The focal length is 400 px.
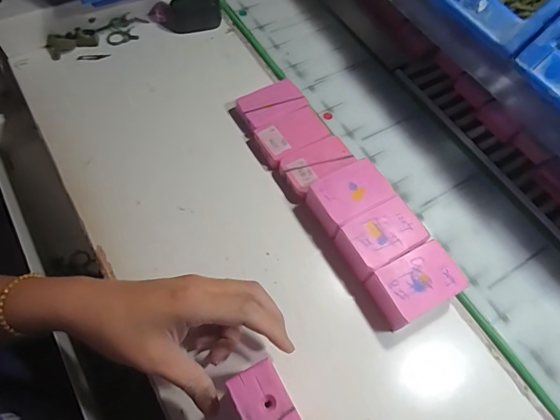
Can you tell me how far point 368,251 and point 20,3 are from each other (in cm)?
46.4

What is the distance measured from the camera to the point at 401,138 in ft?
1.440

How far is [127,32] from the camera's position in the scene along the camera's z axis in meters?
0.498

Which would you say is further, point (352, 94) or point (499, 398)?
point (352, 94)

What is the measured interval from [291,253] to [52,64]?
0.365m

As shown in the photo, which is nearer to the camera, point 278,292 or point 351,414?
point 351,414

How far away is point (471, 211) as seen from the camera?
403mm

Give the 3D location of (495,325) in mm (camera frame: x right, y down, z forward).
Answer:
(189, 101, 352)

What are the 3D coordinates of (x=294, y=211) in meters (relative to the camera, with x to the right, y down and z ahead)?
(0.015, 0.001, 0.400)

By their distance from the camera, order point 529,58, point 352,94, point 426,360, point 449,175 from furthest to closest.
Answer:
point 352,94 → point 449,175 → point 426,360 → point 529,58

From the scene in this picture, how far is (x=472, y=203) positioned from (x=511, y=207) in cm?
4.1

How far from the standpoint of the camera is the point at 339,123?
0.443 meters

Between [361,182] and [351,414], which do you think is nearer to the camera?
[351,414]

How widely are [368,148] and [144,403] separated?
0.342m

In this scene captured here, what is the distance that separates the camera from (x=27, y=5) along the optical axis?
17.60 inches

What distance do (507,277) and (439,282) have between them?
0.278ft

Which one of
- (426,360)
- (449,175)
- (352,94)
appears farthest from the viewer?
(352,94)

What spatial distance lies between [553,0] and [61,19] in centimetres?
49.1

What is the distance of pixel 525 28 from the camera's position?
12.26 inches

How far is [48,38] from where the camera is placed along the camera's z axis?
47.0 cm

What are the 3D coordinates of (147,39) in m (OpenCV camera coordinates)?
(-0.166, -0.214, 0.503)

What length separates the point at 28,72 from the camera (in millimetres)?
467

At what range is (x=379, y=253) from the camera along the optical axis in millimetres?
343
